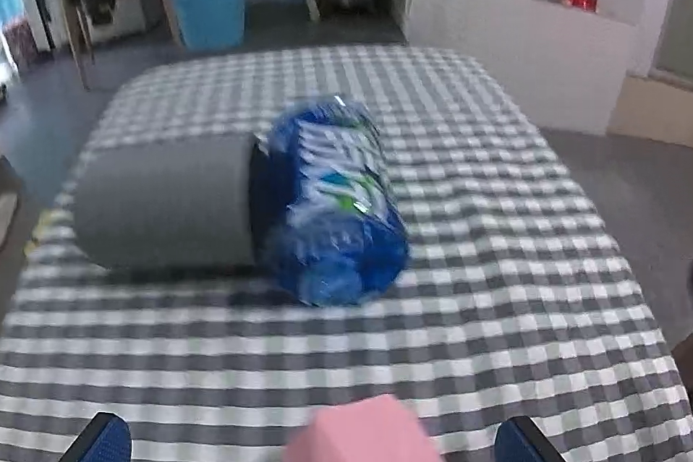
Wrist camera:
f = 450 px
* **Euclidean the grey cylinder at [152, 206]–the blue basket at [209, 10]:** 1845mm
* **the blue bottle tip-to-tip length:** 111mm
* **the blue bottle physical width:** 54mm
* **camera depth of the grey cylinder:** 206mm
